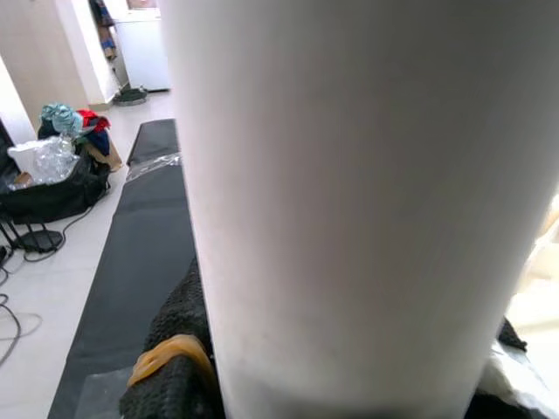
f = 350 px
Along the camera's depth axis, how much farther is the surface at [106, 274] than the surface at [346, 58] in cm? roughly 26.5 cm
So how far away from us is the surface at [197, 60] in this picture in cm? roughly 5.0 cm
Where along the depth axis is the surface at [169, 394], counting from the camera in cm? roughly 6.2 cm
